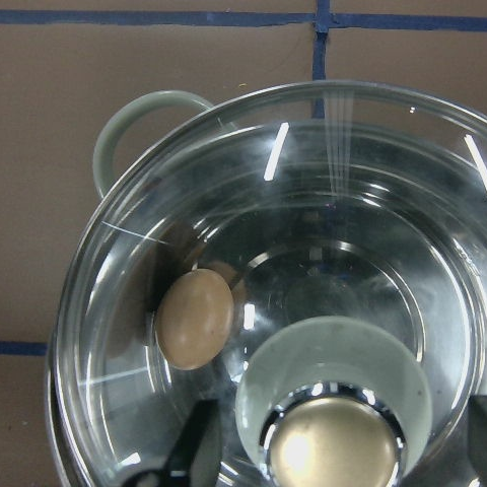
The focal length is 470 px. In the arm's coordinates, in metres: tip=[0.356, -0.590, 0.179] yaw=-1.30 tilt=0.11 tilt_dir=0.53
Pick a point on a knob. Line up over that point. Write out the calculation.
Knob: pixel (330, 446)
Spot straight below the gripper: (342, 416)
Gap right in the picture ≈ -0.004 m
Gap up in the picture ≈ -0.006 m
Picture right, in the arm's axes = (cos(yaw), sin(yaw)) = (cos(-1.30), sin(-1.30)) = (0.267, -0.964)
Picture up, in the arm's axes = (-sin(yaw), cos(yaw)) = (0.964, 0.267)
Move = gap right · picture right + gap up · picture up = -0.004 · (0.267, -0.964) + (-0.006) · (0.964, 0.267) = (-0.007, 0.002) m
New position = tip + move = (0.356, -0.590) + (-0.007, 0.002) = (0.349, -0.588) m
Distance to move = √((-0.007)² + 0.002²) = 0.007 m
Lined up to begin with (within 0.02 m)? 0.007 < 0.02, so yes
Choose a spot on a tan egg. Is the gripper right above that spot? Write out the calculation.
Tan egg: pixel (195, 320)
Spot straight below the gripper: (342, 416)
Gap right in the picture ≈ -0.075 m
Gap up in the picture ≈ 0.020 m
Picture right, in the arm's axes = (cos(yaw), sin(yaw)) = (cos(-1.30), sin(-1.30)) = (0.267, -0.964)
Picture up, in the arm's axes = (-sin(yaw), cos(yaw)) = (0.964, 0.267)
Move = gap right · picture right + gap up · picture up = -0.075 · (0.267, -0.964) + 0.020 · (0.964, 0.267) = (-0.001, 0.078) m
New position = tip + move = (0.356, -0.590) + (-0.001, 0.078) = (0.355, -0.512) m
Distance to move = √((-0.001)² + 0.078²) = 0.078 m
Lined up (within 0.02 m)? 0.078 ≥ 0.02, so no
